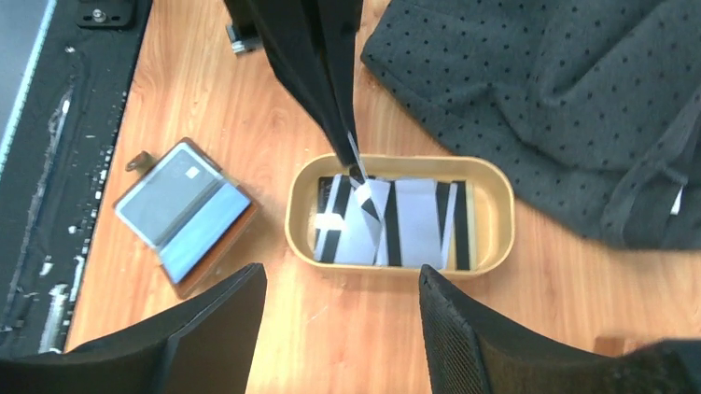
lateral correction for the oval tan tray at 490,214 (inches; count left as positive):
-5.2
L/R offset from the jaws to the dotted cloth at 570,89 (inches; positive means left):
-7.2
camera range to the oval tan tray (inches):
14.7
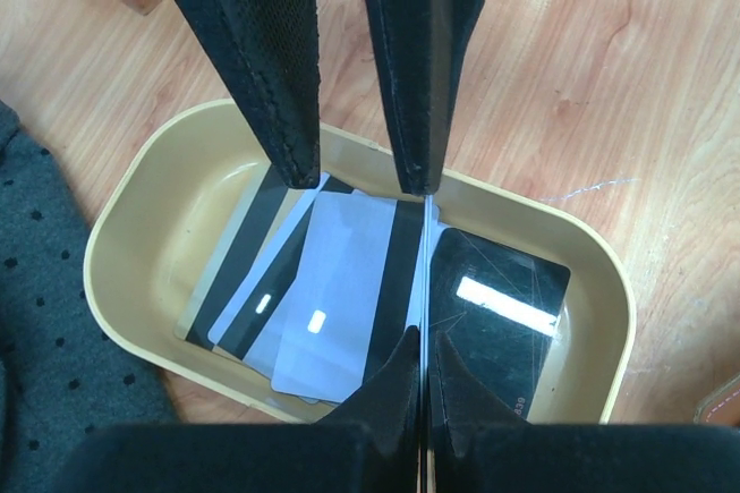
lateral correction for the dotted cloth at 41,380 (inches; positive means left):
6.1
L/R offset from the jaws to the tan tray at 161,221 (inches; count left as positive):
4.6
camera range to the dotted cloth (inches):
7.6
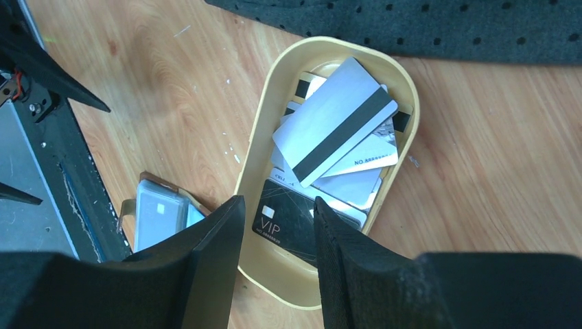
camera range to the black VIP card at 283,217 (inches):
9.9
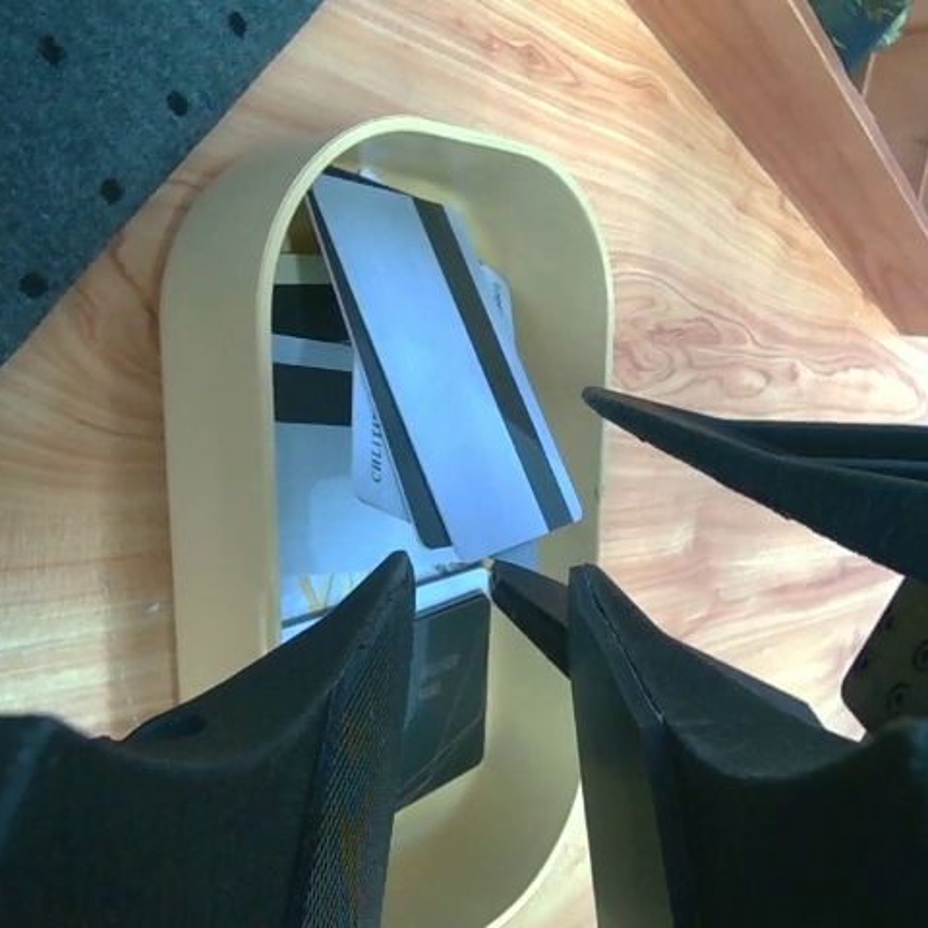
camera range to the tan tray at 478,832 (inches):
9.1
